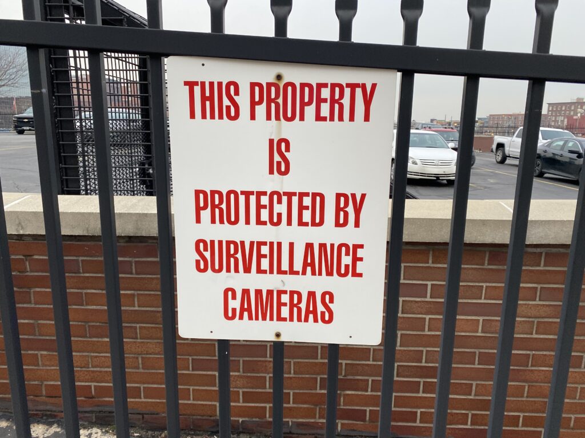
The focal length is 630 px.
How far are the surface at column 260, row 74 and the red brick located at column 518, row 329 from each other? In meters, please. A rough figure will do. Answer in JSON. -> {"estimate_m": 1.3}
camera to the red brick located at column 518, row 329 distance pls
In meters, please. A rough figure will do. Answer in JSON. -> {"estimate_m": 2.3}
the surface at column 178, row 145 vs the surface at column 77, row 239, which is further away
Answer in JSON. -> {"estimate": "surface at column 77, row 239"}
Checking: how far is the surface at column 178, row 145 from the surface at column 77, row 239? In meters, please. A rough figure will do. Answer in JSON. -> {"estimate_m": 0.7}
Give me the range from the camera to the surface at column 315, row 255. In meters, please. A rough figure will do. Answer in JSON. -> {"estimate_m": 1.9}
What depth would a depth sensor at the camera report for the surface at column 260, row 74? In meters, please. A rough figure will do. Answer in JSON. -> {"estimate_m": 1.9}
